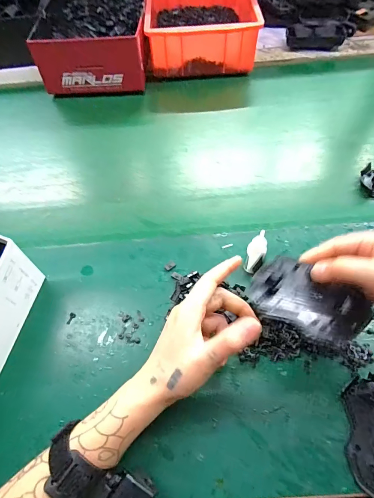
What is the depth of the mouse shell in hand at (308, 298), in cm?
29.3
